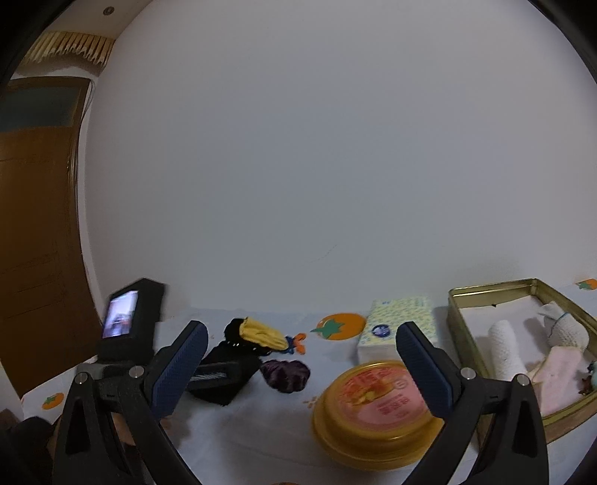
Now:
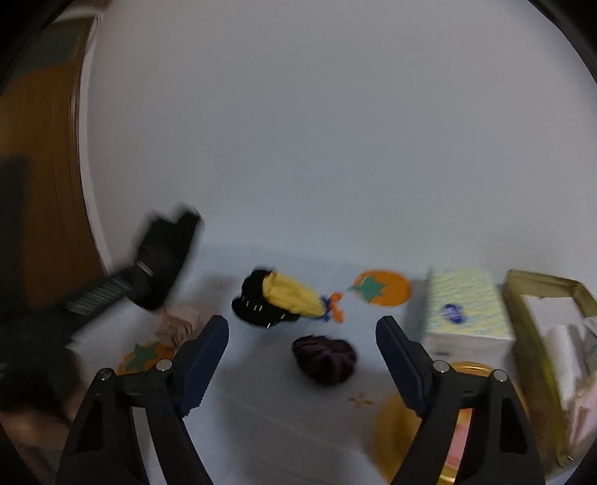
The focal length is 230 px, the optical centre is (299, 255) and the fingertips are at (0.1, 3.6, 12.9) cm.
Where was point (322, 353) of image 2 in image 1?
[277, 368]
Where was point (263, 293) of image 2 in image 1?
[239, 333]
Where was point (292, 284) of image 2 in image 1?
[261, 326]
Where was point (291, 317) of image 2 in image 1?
[262, 350]
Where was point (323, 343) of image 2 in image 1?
[282, 363]
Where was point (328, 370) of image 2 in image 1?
[284, 380]
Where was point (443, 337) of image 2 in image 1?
[371, 348]
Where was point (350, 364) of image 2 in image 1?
[302, 377]
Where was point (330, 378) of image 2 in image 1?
[285, 386]
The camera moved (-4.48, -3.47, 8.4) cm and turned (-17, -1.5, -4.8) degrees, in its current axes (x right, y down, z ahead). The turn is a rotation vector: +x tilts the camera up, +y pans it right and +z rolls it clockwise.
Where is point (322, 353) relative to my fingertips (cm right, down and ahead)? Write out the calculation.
Same point in image 1: (277, 368)
Lens distortion: too large to triangulate
Depth ≈ 19.3 cm
Right of the camera ≈ 2.0 cm
Down from the camera ≈ 8.8 cm
Offset = (right, down, depth) - fingertips = (2.0, 8.8, 19.3) - (0.1, 3.6, 12.9) = (1.9, 5.2, 6.4) cm
Between the fingers? no
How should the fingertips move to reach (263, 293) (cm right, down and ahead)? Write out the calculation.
Same point in image 1: (239, 333)
Lens distortion: too large to triangulate
Depth ≈ 26.3 cm
Right of the camera = (x - centre x) * depth / focal length = (263 - 299) * 26.3 / 230 = -4.1 cm
Down from the camera = (y - centre y) * depth / focal length = (293 - 255) * 26.3 / 230 = 4.3 cm
Offset = (right, down, depth) - fingertips = (-4.1, 4.3, 26.3) - (0.1, 3.6, 12.9) = (-4.2, 0.7, 13.4) cm
Between the fingers? no
